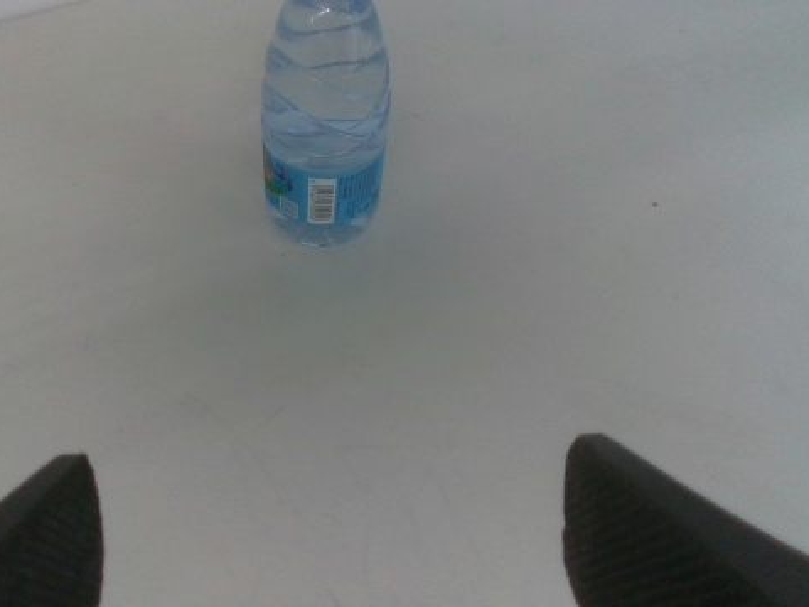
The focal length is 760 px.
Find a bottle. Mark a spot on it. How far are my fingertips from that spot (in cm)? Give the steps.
Where the fingertips would meet: at (347, 490), depth ≈ 11.9 cm
Bottle: at (327, 68), depth ≈ 33.0 cm
Forward = object depth − fingertip depth = 33.0 − 11.9 = 21.1 cm
Right of the fingertips ≈ -0.2 cm
Down from the fingertips ≈ -13.2 cm
Total distance = √(forward² + right² + down²) = √(21.1² + (-0.2)² + (-13.2)²) = 24.9 cm
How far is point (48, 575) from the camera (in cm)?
9.5
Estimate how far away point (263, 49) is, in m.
0.536
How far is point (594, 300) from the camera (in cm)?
40.5
